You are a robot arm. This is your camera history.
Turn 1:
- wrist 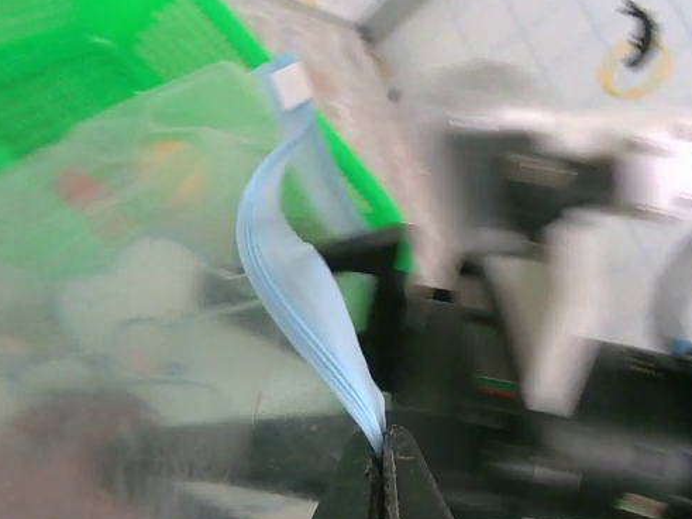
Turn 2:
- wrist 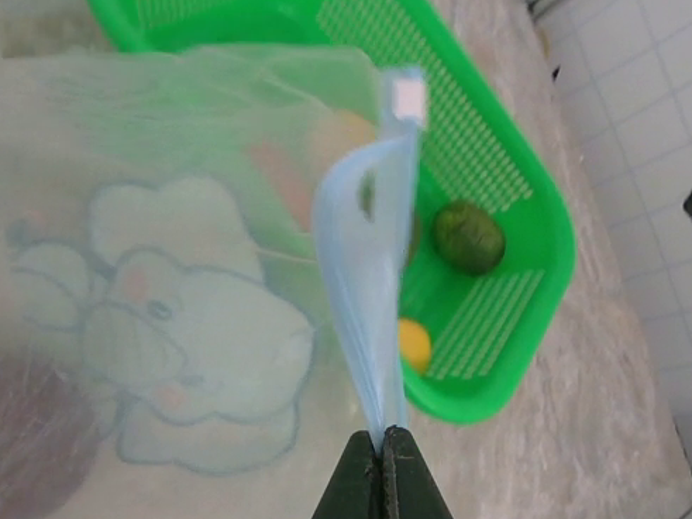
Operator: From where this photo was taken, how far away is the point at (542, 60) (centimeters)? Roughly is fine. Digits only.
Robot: 76
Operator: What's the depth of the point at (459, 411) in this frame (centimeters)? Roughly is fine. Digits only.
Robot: 34
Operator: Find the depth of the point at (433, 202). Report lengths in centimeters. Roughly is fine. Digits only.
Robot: 52
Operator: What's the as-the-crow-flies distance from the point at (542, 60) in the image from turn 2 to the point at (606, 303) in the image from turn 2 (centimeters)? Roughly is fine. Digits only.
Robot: 35
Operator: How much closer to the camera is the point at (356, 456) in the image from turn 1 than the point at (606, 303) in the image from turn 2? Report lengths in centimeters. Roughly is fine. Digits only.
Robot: 58
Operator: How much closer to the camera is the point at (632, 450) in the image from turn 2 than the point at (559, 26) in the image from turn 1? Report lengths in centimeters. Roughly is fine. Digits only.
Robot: 15
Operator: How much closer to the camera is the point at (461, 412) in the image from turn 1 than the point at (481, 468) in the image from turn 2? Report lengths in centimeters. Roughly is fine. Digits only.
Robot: 33
